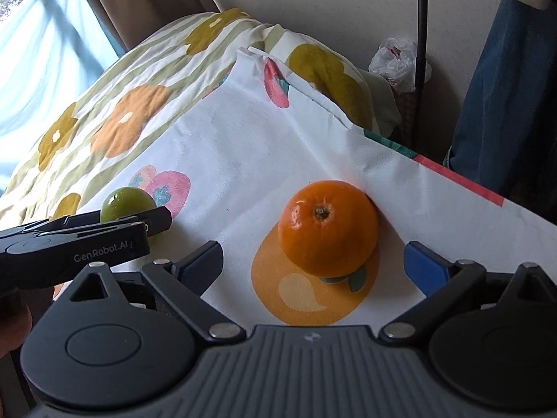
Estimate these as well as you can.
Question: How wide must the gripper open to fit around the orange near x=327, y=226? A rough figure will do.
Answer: about 0.06m

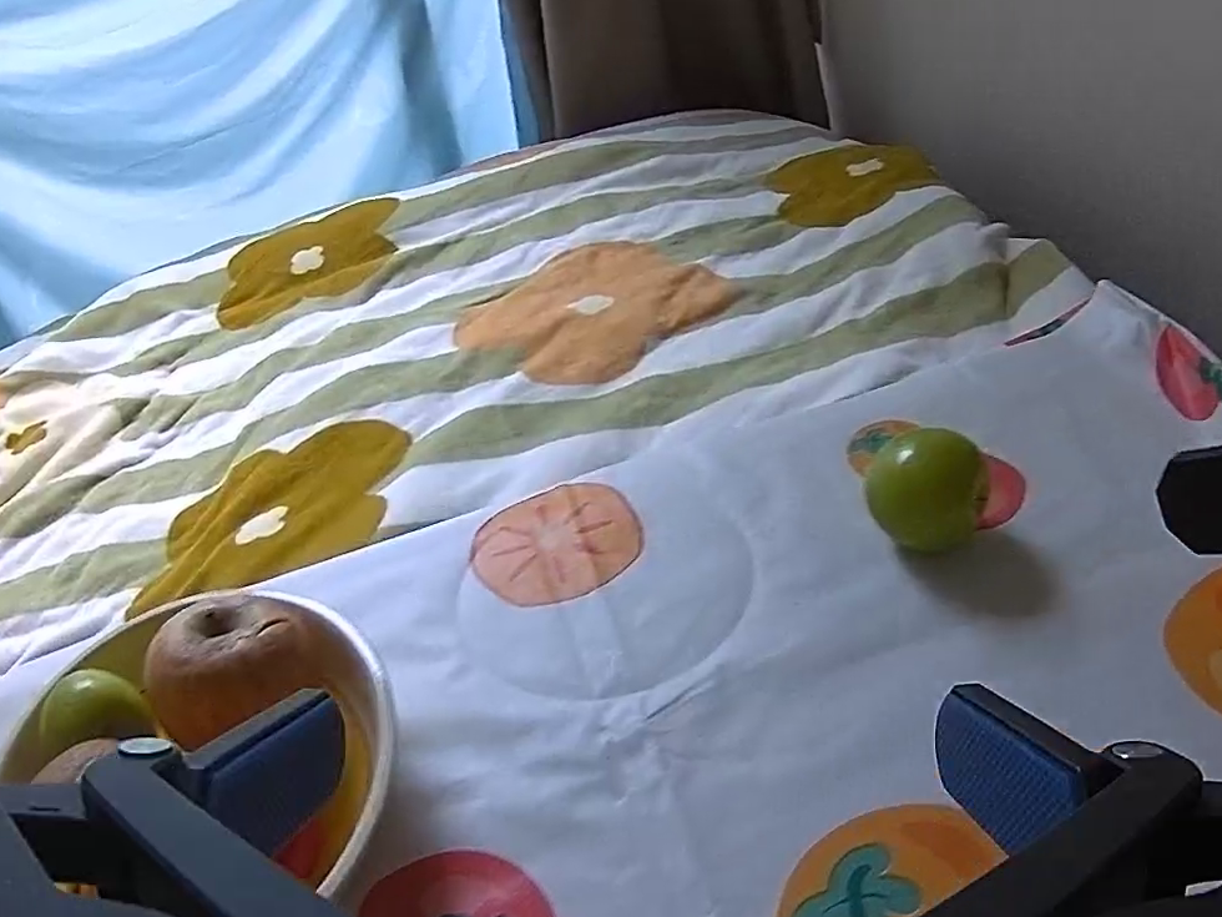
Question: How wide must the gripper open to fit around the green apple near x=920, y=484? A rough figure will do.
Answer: about 0.05m

